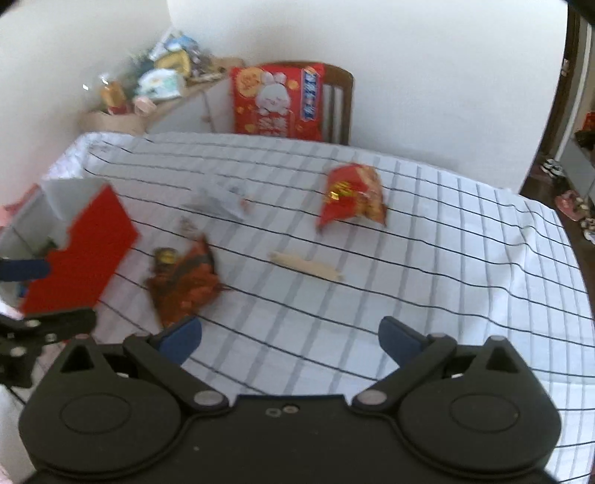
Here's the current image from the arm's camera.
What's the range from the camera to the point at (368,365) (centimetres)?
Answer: about 24.2 cm
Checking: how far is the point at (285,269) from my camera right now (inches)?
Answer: about 12.6 in
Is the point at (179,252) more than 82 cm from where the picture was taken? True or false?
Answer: false
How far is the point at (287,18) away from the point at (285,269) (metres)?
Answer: about 0.983 m
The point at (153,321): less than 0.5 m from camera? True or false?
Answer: true
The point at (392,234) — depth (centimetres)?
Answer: about 34.0 cm
